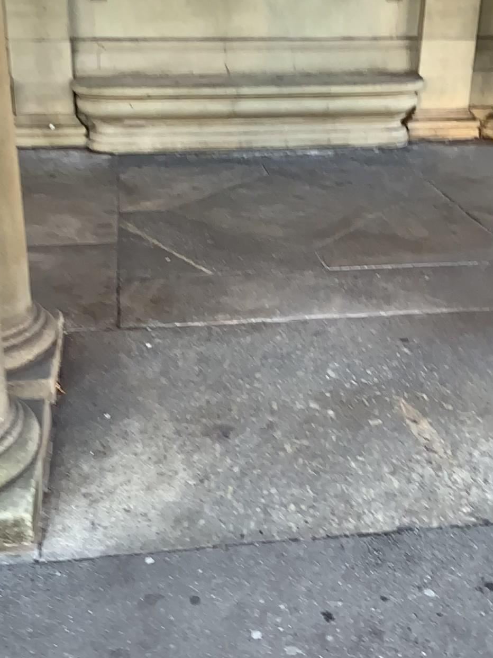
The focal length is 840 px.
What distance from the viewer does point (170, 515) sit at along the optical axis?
2.37m

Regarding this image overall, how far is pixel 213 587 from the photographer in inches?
84.1

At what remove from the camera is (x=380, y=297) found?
3.65 metres

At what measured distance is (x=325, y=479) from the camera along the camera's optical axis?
2527mm

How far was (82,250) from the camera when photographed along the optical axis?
418cm

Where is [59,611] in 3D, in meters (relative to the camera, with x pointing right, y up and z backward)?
(-0.45, -0.67, -2.06)

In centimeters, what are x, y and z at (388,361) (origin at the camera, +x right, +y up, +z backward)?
(53, -12, -316)

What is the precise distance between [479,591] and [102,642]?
0.92 meters

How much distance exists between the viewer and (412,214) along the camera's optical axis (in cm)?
476

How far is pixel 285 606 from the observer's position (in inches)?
81.9

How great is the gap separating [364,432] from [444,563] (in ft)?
2.01

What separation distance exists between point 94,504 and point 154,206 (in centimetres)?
275

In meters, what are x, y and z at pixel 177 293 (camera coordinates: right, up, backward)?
(-0.30, 0.16, -3.66)

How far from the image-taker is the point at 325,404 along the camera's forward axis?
9.47 feet

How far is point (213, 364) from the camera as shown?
10.2 feet

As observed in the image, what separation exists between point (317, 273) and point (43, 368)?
153 centimetres
